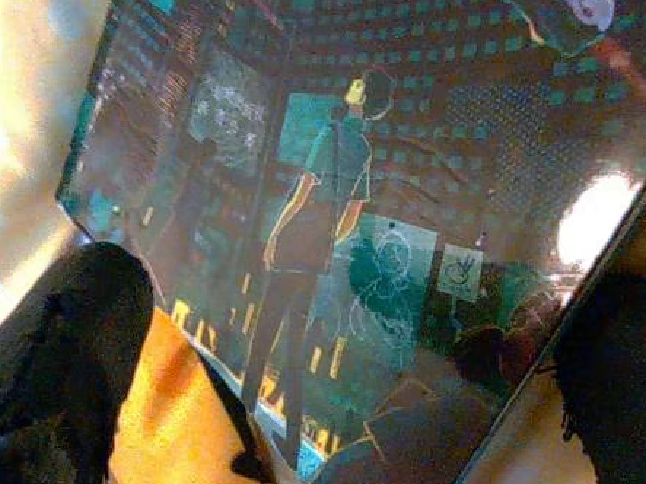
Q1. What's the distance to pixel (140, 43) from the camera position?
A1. The z-distance from the camera to pixel (140, 43) is 16.3 cm.

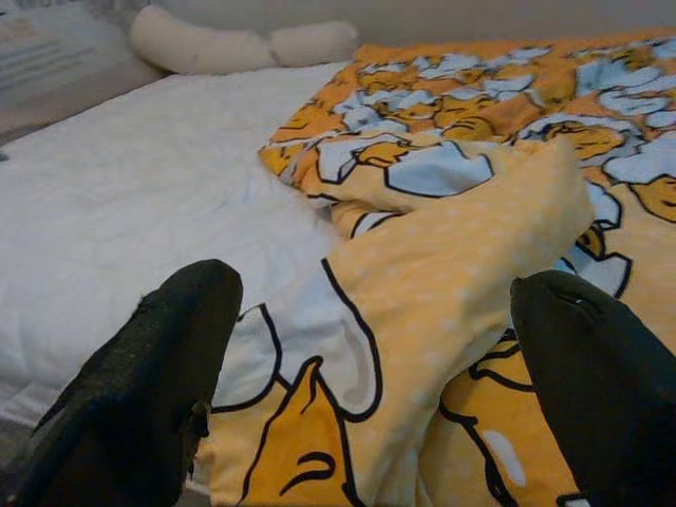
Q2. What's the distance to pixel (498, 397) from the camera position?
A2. The z-distance from the camera to pixel (498, 397) is 28.9 cm.

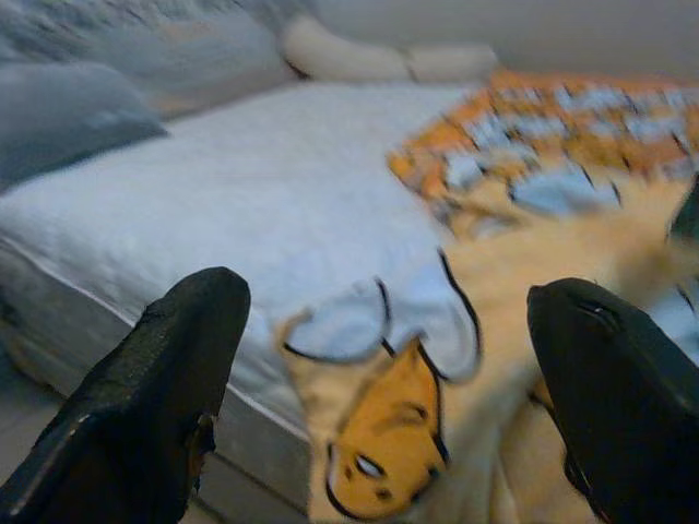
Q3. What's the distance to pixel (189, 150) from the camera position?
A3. The z-distance from the camera to pixel (189, 150) is 97.9 cm.

